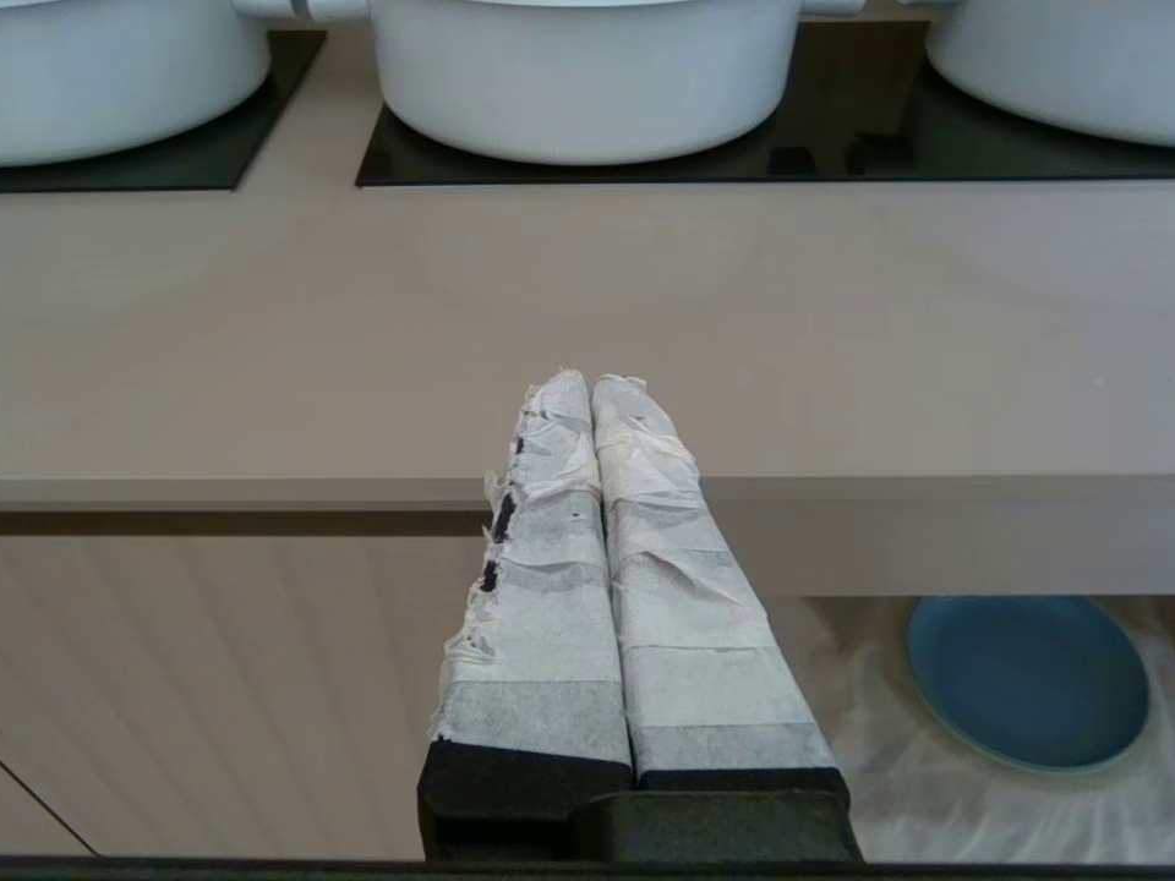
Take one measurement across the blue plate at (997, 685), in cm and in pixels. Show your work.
True span ≈ 19.3 cm
Edge pixels: (914, 685), (1149, 685)
Apparent span = 1149 − 914 = 235 px
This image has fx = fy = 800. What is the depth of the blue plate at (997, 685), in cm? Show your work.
Distance from the camera = focal length × true span ÷ apparent span = 800 × 19.3 ÷ 235 = 65.7 cm
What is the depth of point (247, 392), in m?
0.370
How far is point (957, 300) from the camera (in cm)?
42.3
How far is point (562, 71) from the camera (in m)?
0.486
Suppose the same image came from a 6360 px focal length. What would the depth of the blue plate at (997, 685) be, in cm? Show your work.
Distance from the camera = focal length × true span ÷ apparent span = 6360 × 19.3 ÷ 235 = 522.3 cm
